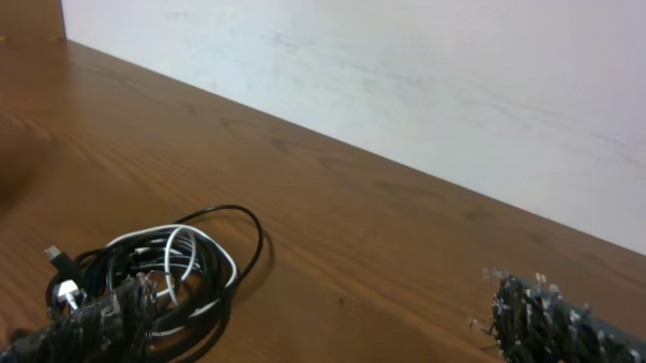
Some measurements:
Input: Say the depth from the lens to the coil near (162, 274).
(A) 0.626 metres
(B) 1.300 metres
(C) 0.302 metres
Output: C
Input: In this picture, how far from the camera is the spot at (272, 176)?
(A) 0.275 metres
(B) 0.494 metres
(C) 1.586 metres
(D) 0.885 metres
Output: B
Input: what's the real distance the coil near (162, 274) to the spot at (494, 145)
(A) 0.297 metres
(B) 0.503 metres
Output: B
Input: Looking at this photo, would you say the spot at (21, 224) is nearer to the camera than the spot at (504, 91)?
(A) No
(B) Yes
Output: B
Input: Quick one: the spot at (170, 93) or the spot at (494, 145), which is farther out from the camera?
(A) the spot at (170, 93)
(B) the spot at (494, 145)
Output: A
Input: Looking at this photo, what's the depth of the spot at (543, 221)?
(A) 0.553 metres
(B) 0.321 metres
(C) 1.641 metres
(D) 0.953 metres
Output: A
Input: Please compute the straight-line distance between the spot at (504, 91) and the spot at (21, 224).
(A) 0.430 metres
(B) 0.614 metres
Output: B
